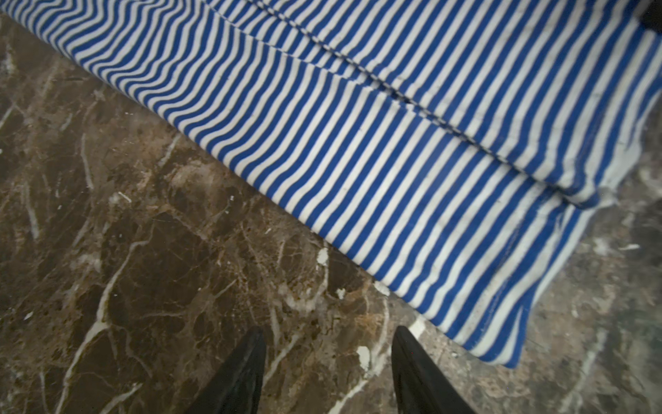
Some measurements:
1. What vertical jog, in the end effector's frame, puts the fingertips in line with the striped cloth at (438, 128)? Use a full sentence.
In the gripper frame, the vertical correction needed to align with the striped cloth at (438, 128) is 65 mm up.
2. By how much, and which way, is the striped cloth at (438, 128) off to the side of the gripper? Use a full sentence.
With respect to the gripper tips, the lateral displacement of the striped cloth at (438, 128) is 65 mm right.
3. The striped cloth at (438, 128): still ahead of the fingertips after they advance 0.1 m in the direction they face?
No.
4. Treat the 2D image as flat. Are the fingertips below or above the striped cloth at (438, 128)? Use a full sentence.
The fingertips appear below the striped cloth at (438, 128) in the 2D image.
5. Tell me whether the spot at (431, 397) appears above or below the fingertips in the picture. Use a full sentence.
The spot at (431, 397) appears below the fingertips in the picture.
